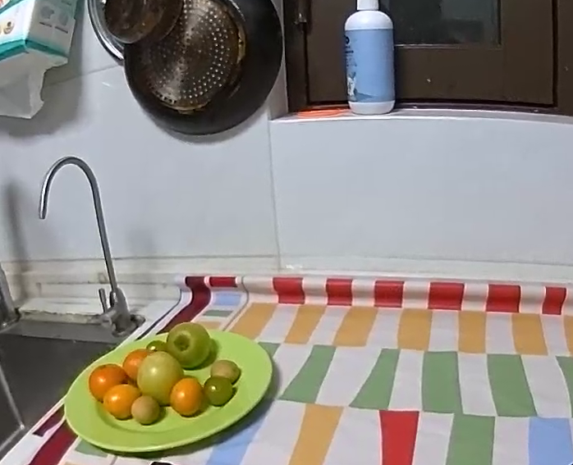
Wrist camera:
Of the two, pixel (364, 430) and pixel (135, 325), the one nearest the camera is pixel (364, 430).
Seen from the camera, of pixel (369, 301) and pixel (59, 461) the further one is pixel (369, 301).
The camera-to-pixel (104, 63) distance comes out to 69.8 cm.
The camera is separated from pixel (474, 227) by 61.0 cm.
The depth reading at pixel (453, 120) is 58.3 cm.
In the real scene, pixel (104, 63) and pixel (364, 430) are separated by 62.0 cm, point to point.
